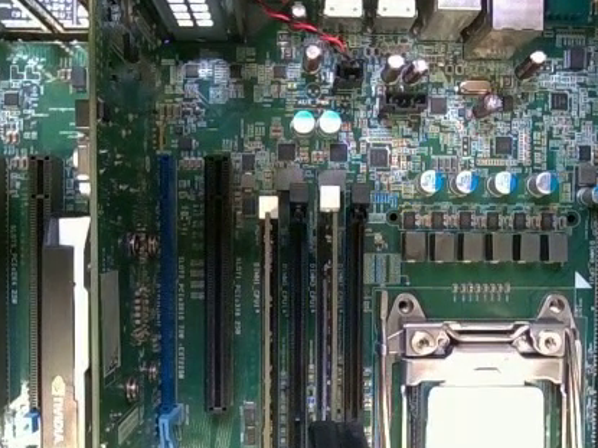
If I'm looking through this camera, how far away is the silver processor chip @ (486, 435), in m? 0.20 meters.
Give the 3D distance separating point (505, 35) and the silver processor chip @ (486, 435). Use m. Roughly 0.14 meters in a straight line.
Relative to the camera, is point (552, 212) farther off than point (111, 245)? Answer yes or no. yes
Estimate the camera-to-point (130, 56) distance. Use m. It's roughly 0.16 meters from the lens.
